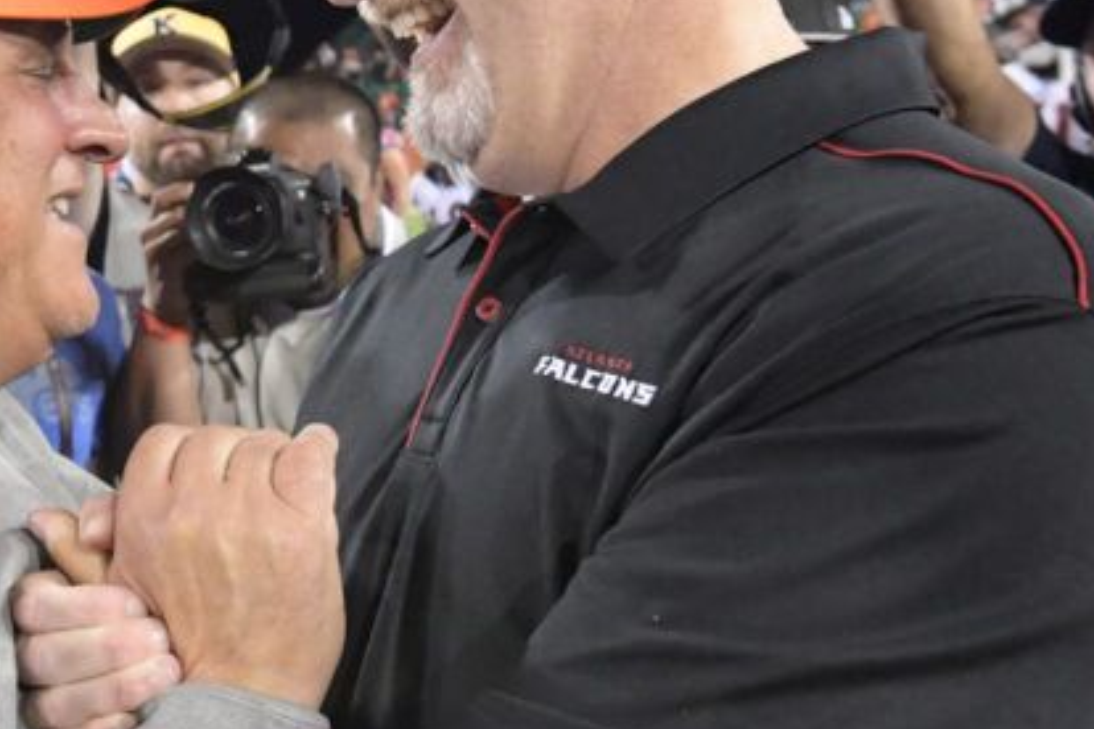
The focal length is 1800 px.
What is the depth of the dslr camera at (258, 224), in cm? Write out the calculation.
Edges: (186, 208), (350, 208)
Actual size ≈ 27.4 cm
Apparent size = 350 − 186 = 164 px
Distance = focal length × actual size / apparent size = 1800 × 27.4 / 164 = 300.7 cm
